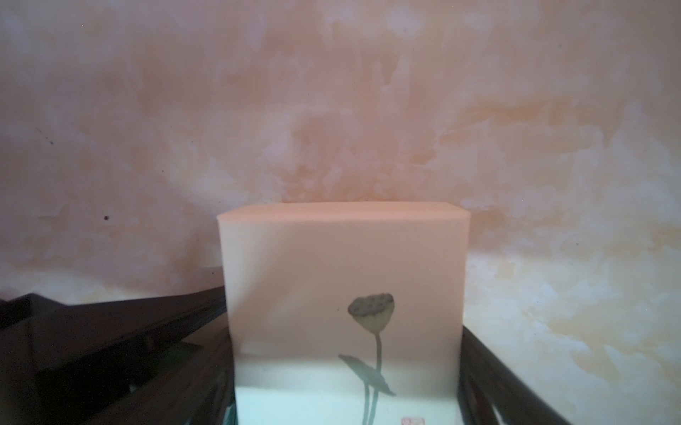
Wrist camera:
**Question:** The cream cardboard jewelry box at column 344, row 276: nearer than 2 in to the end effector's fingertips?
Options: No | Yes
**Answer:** Yes

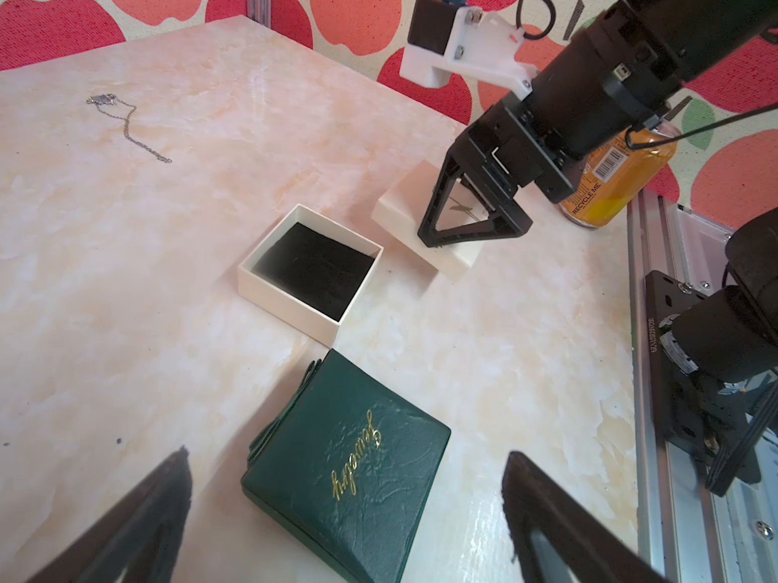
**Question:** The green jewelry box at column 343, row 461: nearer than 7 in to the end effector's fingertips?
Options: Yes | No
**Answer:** Yes

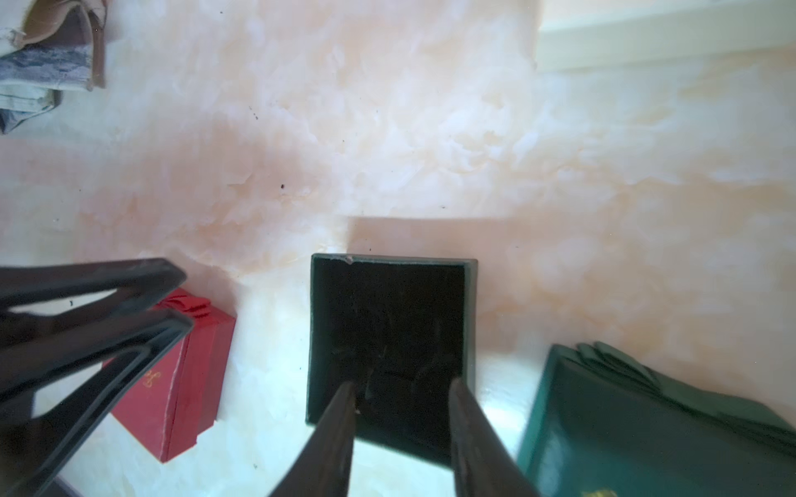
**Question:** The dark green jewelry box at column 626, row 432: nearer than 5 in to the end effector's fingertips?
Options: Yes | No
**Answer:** Yes

